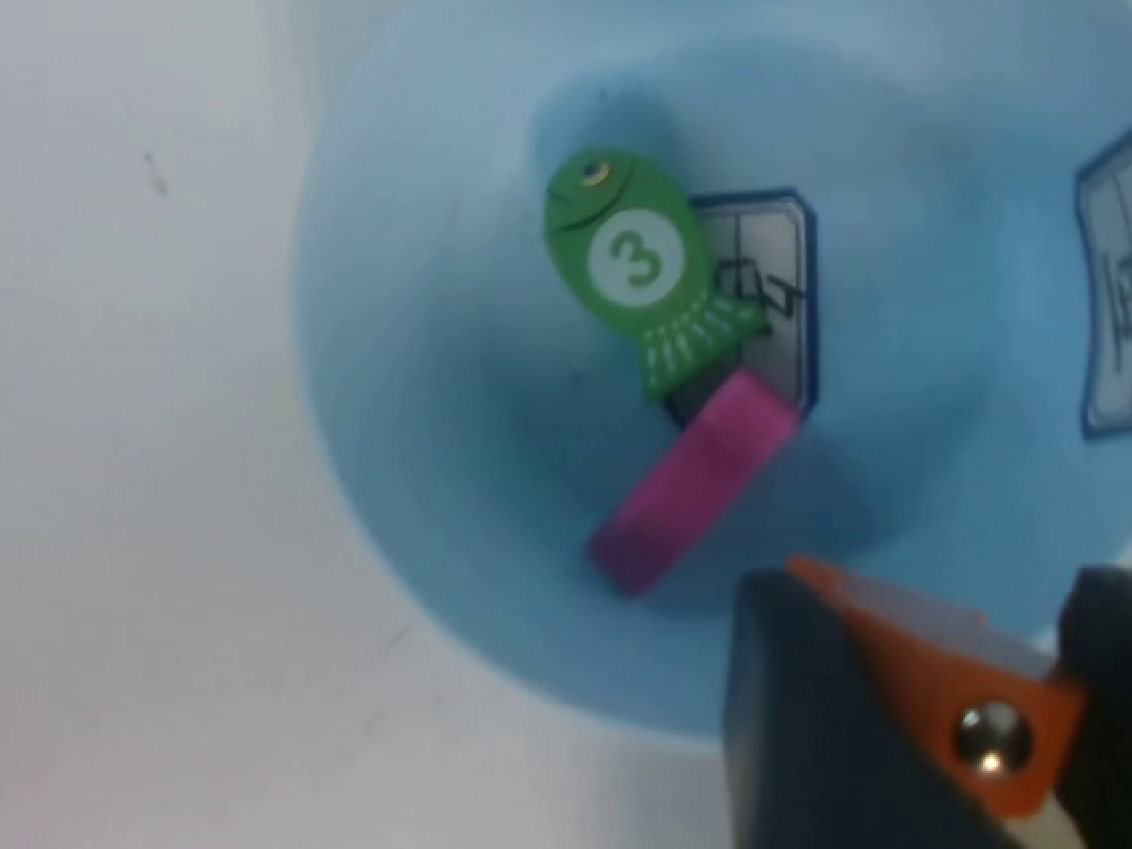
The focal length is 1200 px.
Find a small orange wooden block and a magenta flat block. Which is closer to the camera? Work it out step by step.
Small orange wooden block: pixel (943, 680), depth ≈ 10.5 cm
Magenta flat block: pixel (692, 479), depth ≈ 19.1 cm
Depths: 10.5 < 19.1
Answer: small orange wooden block
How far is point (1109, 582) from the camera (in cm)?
11.0
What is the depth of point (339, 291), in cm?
18.9
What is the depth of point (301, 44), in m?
0.229
